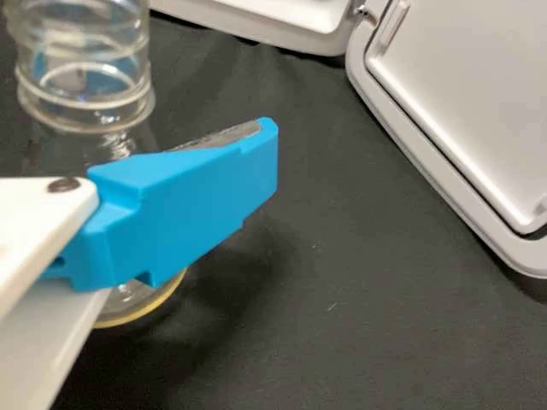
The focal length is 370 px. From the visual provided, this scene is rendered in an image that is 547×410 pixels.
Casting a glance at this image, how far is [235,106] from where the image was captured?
307 mm

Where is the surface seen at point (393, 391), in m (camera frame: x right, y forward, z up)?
(0.065, 0.197, -0.098)

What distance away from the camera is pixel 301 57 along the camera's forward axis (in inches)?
15.06

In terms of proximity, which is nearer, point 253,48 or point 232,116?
point 232,116

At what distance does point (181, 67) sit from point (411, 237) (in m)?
0.233

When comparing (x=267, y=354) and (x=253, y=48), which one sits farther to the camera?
(x=253, y=48)

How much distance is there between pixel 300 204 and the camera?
260 millimetres

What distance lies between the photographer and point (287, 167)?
279 mm

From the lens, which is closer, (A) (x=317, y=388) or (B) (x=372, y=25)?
(A) (x=317, y=388)

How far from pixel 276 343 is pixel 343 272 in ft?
0.213

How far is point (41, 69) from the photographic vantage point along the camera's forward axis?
0.097 metres

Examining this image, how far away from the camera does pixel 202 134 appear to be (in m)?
0.277

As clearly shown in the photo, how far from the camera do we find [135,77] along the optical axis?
0.348ft

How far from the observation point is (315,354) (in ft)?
0.651

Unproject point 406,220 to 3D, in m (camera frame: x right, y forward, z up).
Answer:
(0.101, 0.277, -0.011)

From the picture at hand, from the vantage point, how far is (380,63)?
334mm

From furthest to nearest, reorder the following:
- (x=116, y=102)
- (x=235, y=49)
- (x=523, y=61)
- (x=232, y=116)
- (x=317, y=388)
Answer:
1. (x=235, y=49)
2. (x=232, y=116)
3. (x=523, y=61)
4. (x=317, y=388)
5. (x=116, y=102)

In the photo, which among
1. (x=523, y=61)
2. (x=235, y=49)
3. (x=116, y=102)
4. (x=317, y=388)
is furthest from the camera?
(x=235, y=49)

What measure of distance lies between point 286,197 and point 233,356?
0.114 metres

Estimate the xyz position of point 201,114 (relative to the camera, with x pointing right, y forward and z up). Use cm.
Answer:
(-5.4, 29.0, 7.1)

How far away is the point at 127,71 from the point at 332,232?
179 mm

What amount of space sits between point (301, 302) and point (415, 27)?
9.33 inches

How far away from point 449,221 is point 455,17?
149 millimetres
